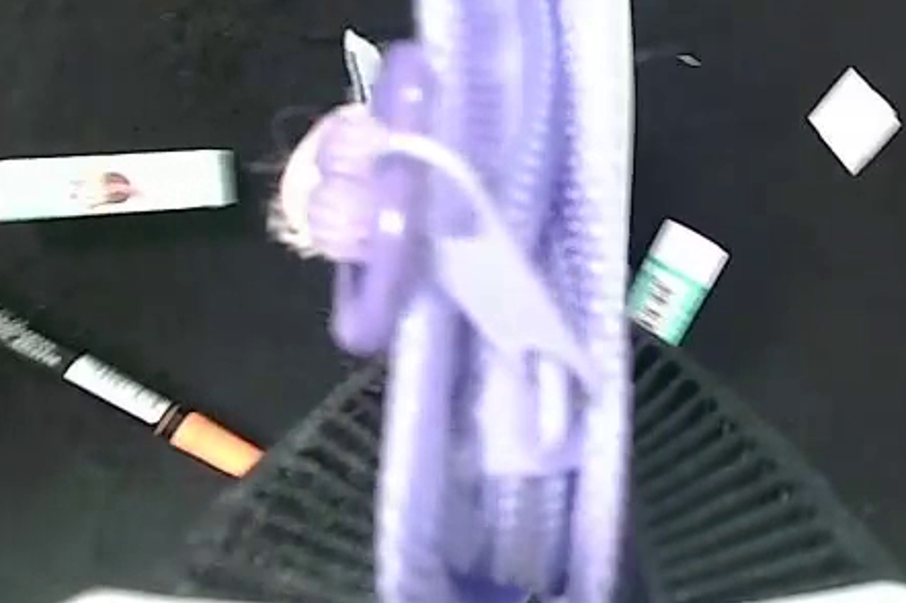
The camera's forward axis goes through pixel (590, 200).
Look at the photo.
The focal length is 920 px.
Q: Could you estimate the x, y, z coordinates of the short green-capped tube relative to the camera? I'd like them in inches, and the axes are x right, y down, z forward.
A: 1.0, 0.9, 11.4
